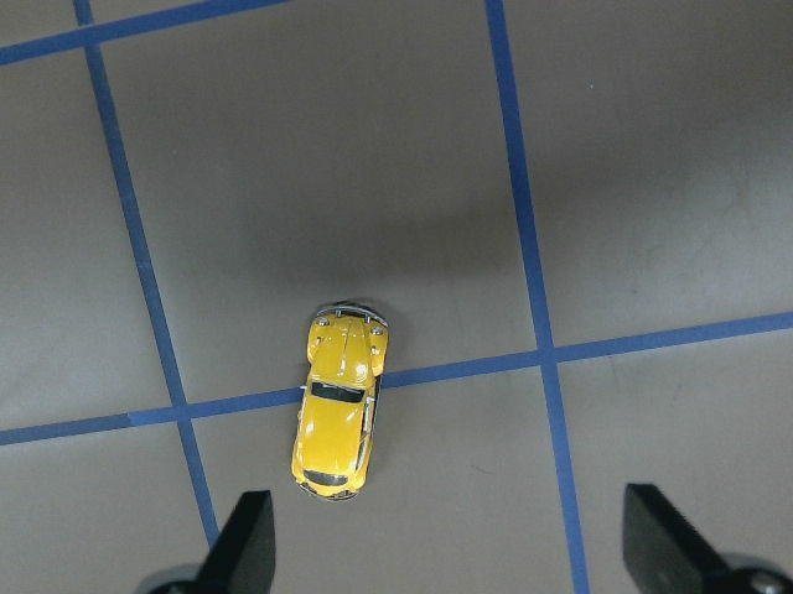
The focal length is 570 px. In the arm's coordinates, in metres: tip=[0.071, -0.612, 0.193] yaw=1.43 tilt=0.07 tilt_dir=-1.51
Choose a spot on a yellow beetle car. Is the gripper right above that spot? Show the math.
Yellow beetle car: pixel (348, 334)
Where the gripper would land: (442, 349)
Error right in the picture ≈ -0.055 m
Error up in the picture ≈ 0.014 m
Picture right, in the arm's axes = (cos(yaw), sin(yaw)) = (cos(1.43), sin(1.43)) = (0.140, 0.990)
Picture up, in the arm's axes = (-sin(yaw), cos(yaw)) = (-0.990, 0.140)
Move = error right · picture right + error up · picture up = -0.055 · (0.140, 0.990) + 0.014 · (-0.990, 0.140) = (-0.022, -0.052) m
New position = tip + move = (0.071, -0.612) + (-0.022, -0.052) = (0.049, -0.664) m
Distance to move = √((-0.022)² + (-0.052)²) = 0.056 m
Lined up (within 0.02 m)? 0.056 ≥ 0.02, so no
